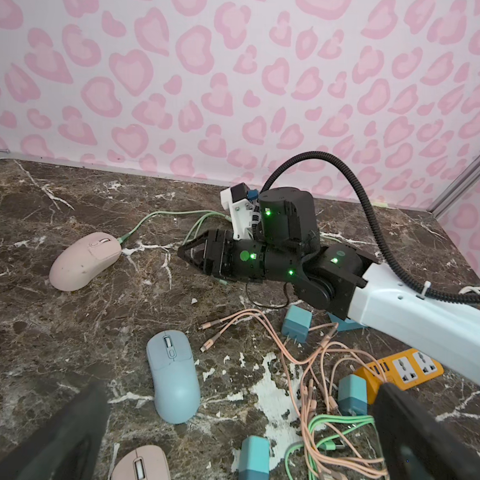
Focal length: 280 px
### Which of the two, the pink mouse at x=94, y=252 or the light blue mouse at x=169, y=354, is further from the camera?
the pink mouse

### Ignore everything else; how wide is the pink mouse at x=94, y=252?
roughly 56 mm

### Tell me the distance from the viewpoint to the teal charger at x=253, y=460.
roughly 323 mm

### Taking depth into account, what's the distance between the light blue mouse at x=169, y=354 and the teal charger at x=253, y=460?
roughly 154 mm

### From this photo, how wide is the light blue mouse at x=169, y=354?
roughly 54 mm

